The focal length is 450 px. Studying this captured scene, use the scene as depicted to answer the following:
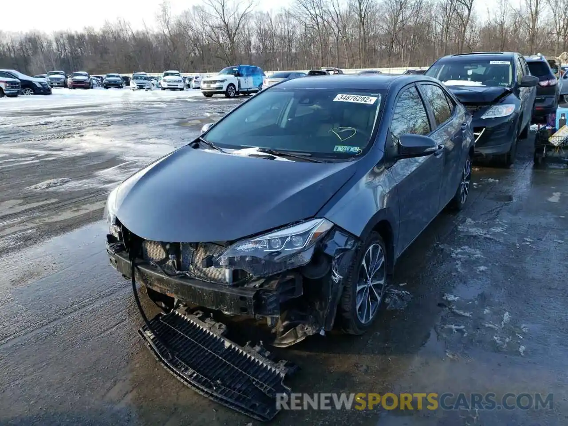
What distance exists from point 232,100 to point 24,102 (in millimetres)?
11863

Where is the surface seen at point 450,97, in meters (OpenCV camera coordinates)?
(2.01, -1.39, 5.40)

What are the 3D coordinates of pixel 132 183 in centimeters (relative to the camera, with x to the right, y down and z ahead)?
(-115, -23, 340)

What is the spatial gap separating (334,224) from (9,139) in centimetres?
1245

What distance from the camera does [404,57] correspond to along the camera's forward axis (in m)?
59.9

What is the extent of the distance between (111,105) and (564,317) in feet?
77.3

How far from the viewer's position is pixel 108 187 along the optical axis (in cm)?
704

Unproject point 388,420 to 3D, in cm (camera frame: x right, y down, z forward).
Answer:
(58, 116, 249)

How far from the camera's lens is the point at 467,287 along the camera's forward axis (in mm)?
3885

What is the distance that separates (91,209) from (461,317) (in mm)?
4790

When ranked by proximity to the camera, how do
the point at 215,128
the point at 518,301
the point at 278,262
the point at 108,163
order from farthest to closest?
1. the point at 108,163
2. the point at 215,128
3. the point at 518,301
4. the point at 278,262

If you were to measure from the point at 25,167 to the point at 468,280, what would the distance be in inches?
323

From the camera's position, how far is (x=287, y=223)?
264 centimetres

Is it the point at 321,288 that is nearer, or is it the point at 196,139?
the point at 321,288

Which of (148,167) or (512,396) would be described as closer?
(512,396)

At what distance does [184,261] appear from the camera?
281 cm

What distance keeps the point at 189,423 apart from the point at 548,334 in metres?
2.55

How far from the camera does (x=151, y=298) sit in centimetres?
358

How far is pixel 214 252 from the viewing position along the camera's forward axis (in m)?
2.68

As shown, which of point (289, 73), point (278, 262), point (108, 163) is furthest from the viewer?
point (289, 73)

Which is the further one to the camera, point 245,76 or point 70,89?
point 70,89

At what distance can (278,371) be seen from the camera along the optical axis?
2.72 meters

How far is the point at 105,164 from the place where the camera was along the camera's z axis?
8.76m
